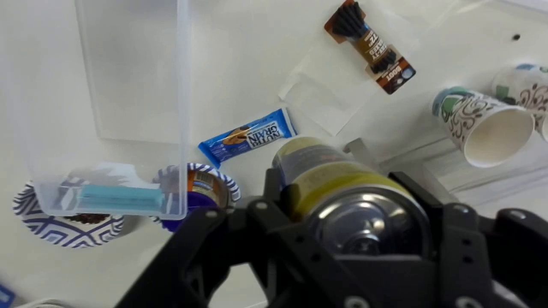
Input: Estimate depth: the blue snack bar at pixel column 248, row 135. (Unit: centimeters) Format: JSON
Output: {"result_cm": 46.1}
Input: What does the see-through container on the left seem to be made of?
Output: Clear plastic
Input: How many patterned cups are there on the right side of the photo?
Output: There are two patterned cups on the right.
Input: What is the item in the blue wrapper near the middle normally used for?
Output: It is normally eaten as a snack.
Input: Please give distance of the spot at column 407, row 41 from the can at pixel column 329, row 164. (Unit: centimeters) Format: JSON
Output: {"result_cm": 35.4}
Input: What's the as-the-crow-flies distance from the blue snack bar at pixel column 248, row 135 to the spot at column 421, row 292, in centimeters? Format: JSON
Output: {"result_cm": 39.2}
